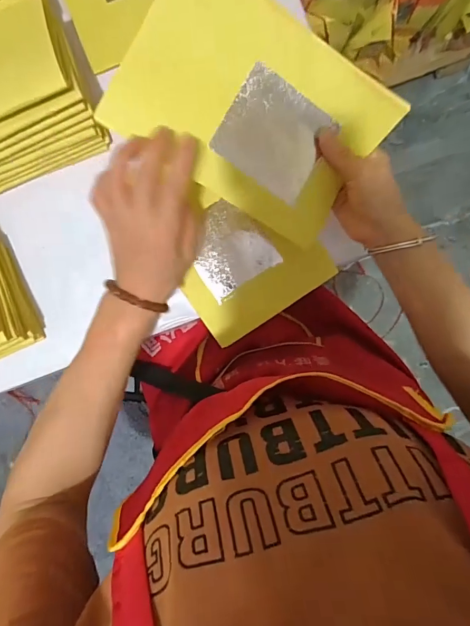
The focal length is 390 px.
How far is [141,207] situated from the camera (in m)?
0.292

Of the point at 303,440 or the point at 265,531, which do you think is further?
the point at 303,440

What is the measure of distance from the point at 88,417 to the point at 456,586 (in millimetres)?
263

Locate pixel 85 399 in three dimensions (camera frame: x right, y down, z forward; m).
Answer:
(-0.124, 0.071, 0.320)

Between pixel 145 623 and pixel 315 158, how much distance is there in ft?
1.202

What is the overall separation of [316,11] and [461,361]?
0.897 metres

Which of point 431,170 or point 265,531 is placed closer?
point 265,531

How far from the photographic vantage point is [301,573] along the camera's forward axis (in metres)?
0.178

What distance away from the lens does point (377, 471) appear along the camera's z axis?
202mm

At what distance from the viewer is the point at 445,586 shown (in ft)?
0.532

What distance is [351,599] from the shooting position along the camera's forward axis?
0.542 feet

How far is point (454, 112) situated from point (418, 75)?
24.2 cm

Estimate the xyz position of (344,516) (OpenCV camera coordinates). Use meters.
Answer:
(0.052, 0.097, 0.194)

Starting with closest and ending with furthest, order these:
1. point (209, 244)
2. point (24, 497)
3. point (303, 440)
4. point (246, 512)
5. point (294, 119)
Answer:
point (246, 512) < point (303, 440) < point (24, 497) < point (294, 119) < point (209, 244)

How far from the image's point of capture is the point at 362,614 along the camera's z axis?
16.0cm

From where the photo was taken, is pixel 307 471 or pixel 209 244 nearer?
pixel 307 471

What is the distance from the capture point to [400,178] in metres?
1.384

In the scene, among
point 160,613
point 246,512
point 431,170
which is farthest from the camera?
point 431,170

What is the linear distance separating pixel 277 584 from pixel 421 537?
65 millimetres

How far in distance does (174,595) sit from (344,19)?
109.8 centimetres

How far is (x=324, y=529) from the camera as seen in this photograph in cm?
19.1

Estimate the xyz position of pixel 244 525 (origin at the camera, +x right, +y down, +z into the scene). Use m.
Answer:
(0.004, 0.106, 0.202)

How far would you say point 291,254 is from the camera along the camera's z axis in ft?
1.471
